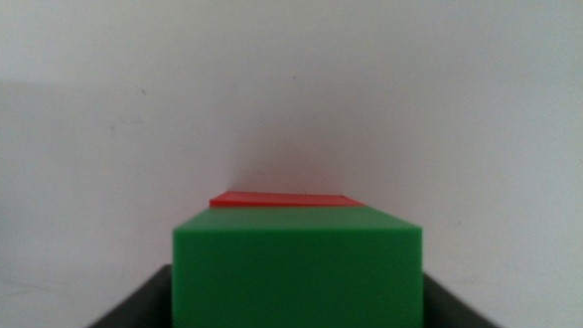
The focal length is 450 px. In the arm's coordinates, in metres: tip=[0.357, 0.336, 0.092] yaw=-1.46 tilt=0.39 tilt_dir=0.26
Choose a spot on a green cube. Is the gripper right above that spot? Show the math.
Green cube: at (297, 277)
Spot straight below the gripper: (290, 298)
Gap right in the image ≈ 0.002 m
Gap up in the image ≈ 0.011 m
Image right, in the arm's axes = (cos(yaw), sin(yaw)) = (cos(-1.46), sin(-1.46)) = (0.111, -0.994)
Image up, in the arm's axes = (-sin(yaw), cos(yaw)) = (0.994, 0.111)
Move = gap right × image right + gap up × image up = 0.002 × (0.111, -0.994) + 0.011 × (0.994, 0.111) = (0.011, -0.001) m
Goal = tip + move = (0.357, 0.336) + (0.011, -0.001) = (0.368, 0.335) m
Distance to move = √(0.011² + (-0.001)²) = 0.011 m
Lined up (within 0.02 m)? 0.011 < 0.02, so yes
